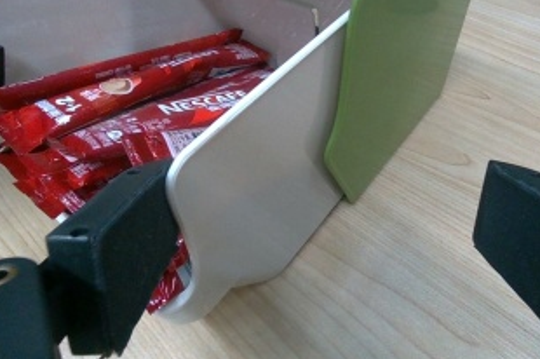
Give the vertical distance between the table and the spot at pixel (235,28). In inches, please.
2.3
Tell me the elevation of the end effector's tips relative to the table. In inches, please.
3.4
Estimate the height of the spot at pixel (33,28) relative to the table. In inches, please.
3.8
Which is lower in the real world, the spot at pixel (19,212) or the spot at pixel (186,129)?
spot at pixel (19,212)
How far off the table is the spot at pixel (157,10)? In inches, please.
3.1
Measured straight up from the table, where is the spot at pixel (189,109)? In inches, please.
2.5
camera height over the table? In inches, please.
6.9
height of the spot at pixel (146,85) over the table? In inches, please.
2.7
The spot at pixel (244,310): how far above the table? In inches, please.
0.0
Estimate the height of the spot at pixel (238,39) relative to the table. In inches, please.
2.0
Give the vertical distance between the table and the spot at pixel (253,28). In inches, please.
2.3
